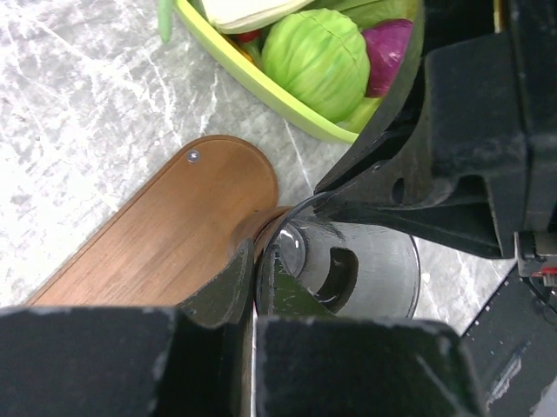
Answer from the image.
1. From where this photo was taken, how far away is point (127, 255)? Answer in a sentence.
The camera is 0.280 metres from point (127, 255).
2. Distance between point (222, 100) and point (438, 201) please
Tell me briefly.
Best guess: 0.292 metres.
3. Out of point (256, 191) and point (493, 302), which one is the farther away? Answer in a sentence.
Point (493, 302) is the farther one.
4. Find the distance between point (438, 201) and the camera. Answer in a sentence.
The depth is 0.078 metres.
